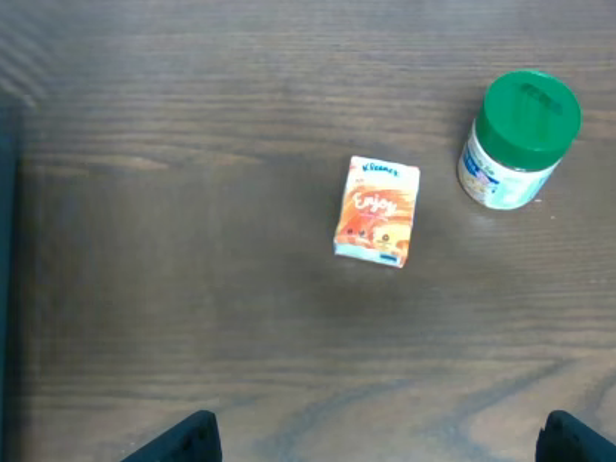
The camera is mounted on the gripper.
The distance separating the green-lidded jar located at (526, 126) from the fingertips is 266 mm.
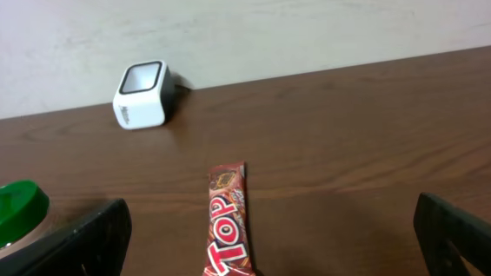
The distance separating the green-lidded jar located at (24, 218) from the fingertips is 265 mm.
